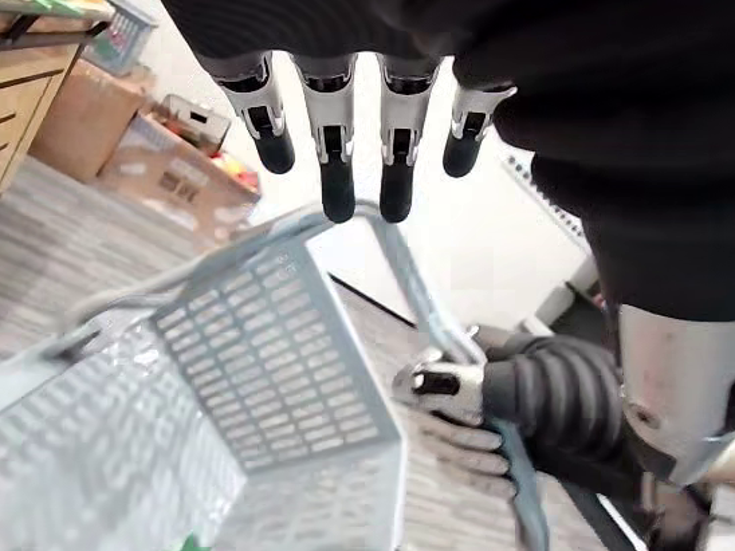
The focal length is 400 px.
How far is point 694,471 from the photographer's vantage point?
9.9cm

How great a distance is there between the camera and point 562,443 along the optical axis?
0.164 m

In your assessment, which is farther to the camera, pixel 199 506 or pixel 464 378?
pixel 199 506

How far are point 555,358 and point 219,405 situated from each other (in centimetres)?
36.0

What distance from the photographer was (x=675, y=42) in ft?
0.148

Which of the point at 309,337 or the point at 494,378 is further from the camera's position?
the point at 309,337

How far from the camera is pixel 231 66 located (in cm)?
9.9

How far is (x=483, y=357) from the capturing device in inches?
8.07

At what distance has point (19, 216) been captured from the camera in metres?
1.223

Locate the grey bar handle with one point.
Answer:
(399, 275)

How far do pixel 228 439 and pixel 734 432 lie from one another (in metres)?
0.444

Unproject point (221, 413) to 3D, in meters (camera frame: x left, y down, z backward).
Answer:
(0.153, 0.146, -0.430)

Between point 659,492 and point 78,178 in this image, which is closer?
point 659,492

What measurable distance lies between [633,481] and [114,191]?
6.342 feet

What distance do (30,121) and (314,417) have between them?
1172 millimetres

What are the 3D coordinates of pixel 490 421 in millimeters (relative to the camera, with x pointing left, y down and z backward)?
(-58, 69, -188)

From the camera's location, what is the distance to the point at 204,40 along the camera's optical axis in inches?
3.35

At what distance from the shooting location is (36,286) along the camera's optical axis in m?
1.060
